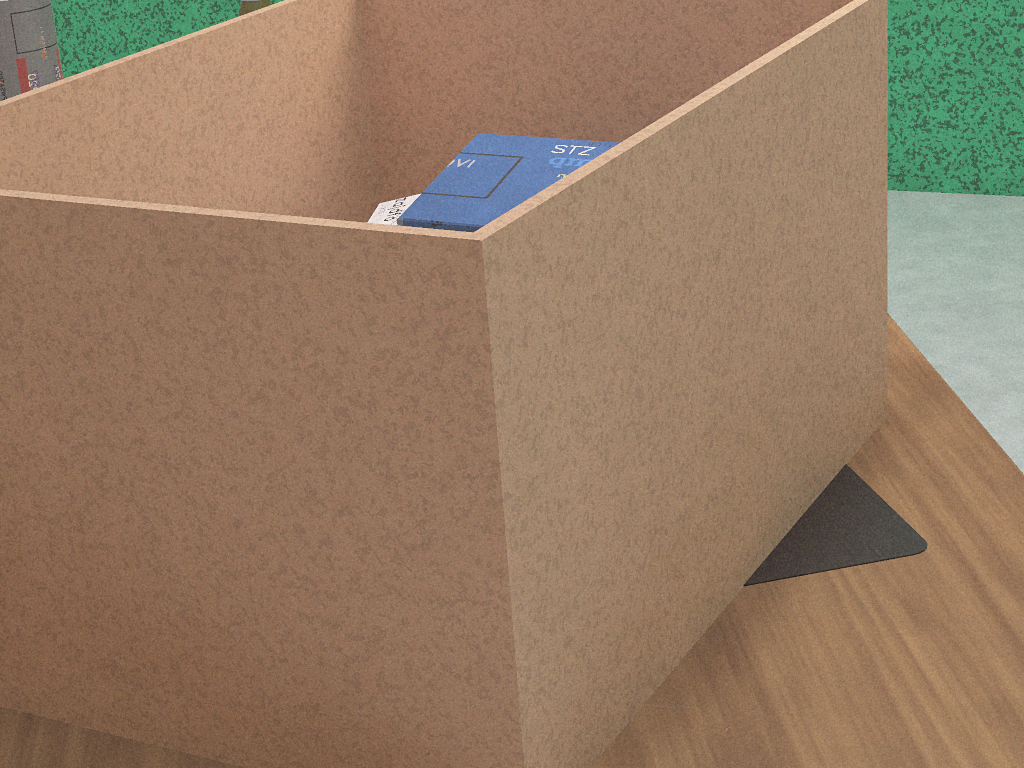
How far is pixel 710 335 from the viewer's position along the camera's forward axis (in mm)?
780

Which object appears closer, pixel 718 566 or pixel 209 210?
pixel 209 210

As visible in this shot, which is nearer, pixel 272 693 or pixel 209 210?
pixel 209 210

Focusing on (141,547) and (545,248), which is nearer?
(545,248)

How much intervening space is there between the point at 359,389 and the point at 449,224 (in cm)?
26.5

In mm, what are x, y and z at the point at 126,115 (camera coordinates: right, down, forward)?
(-177, -124, 901)

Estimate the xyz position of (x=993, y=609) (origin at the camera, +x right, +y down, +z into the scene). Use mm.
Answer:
(200, 94, 813)

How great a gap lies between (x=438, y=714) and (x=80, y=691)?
0.551 ft

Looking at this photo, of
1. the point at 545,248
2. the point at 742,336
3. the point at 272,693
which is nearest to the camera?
the point at 545,248

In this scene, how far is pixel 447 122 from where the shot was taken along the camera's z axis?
1063 mm

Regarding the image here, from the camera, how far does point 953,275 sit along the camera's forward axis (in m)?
3.461

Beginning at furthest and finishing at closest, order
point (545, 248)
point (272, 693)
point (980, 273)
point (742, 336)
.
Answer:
point (980, 273), point (742, 336), point (272, 693), point (545, 248)

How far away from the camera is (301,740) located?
72.2 cm

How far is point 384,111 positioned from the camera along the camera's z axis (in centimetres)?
108.0

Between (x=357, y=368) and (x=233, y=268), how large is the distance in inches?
2.16

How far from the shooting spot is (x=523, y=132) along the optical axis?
41.05 inches

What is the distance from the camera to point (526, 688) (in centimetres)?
66.9

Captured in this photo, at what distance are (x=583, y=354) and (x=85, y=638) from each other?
9.17 inches

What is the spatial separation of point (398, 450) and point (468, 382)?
41 mm

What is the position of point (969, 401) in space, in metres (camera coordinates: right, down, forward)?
(0.686, 0.026, 2.933)

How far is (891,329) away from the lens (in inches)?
44.22

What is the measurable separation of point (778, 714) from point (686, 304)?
0.529 feet

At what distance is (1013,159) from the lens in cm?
384.4
